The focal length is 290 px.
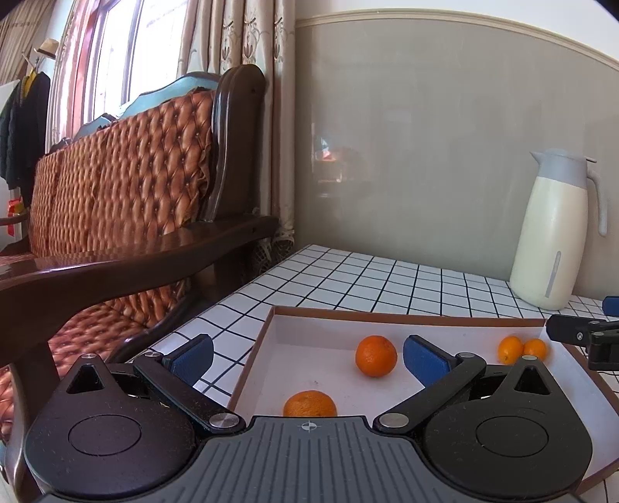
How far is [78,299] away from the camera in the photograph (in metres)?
0.241

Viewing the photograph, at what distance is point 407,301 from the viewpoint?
1.379 feet

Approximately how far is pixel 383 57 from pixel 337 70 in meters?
0.110

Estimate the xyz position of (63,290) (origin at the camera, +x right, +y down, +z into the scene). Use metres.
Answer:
(-0.256, 0.024, 0.222)

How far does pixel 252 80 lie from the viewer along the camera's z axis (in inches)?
20.44

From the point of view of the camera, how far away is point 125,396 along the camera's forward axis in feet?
0.201

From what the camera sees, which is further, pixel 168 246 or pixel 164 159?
pixel 164 159

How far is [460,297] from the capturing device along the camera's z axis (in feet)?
1.411

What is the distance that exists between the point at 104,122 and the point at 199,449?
115.6 centimetres

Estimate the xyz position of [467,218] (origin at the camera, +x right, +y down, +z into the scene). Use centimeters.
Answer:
(32.9, -10.2, 53.4)

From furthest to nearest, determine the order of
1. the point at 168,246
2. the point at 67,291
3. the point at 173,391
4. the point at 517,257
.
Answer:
the point at 517,257
the point at 168,246
the point at 67,291
the point at 173,391

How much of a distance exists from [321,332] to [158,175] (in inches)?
20.12

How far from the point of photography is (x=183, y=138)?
0.529 meters

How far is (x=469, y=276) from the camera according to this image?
515 mm

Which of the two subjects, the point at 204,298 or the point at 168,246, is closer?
the point at 168,246

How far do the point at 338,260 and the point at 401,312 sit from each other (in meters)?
0.214

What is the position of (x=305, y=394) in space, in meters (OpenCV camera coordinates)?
(-0.003, 0.094, 0.199)

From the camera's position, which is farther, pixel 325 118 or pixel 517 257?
pixel 325 118

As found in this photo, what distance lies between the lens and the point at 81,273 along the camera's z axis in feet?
0.797

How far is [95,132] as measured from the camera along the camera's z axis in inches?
28.55

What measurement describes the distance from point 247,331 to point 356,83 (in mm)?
552

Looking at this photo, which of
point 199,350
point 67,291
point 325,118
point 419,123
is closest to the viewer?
point 199,350

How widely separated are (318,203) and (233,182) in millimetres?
210
